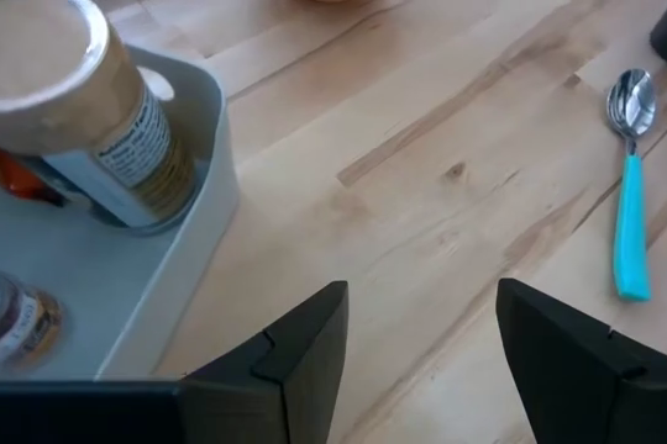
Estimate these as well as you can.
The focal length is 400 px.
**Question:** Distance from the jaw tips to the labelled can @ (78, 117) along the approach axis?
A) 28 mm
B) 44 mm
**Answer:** B

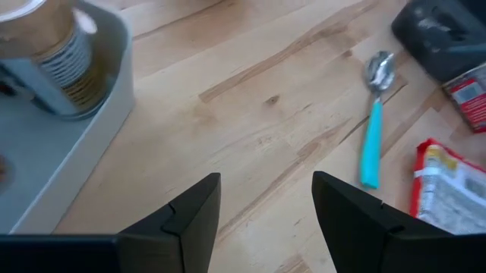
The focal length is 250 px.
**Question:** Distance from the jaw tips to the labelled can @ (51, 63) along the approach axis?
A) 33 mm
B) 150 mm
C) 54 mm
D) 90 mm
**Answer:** C

